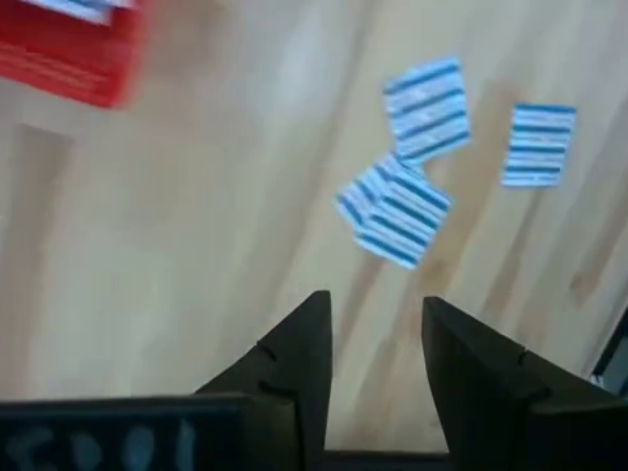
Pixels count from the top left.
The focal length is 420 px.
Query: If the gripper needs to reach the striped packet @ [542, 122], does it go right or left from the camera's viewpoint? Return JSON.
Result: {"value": "right"}
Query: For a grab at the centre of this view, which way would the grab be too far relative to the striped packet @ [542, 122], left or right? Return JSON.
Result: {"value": "left"}
